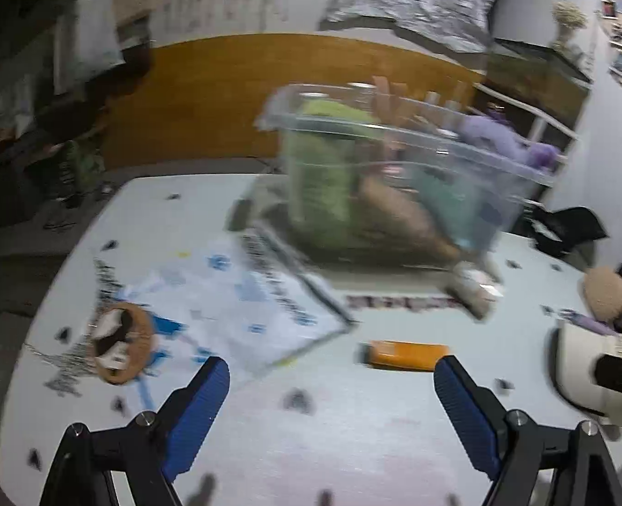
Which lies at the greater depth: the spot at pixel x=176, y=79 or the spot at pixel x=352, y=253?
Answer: the spot at pixel x=176, y=79
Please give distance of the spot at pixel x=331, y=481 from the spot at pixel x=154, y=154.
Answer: ~132.8 centimetres
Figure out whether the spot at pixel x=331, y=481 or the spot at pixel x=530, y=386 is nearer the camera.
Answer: the spot at pixel x=331, y=481
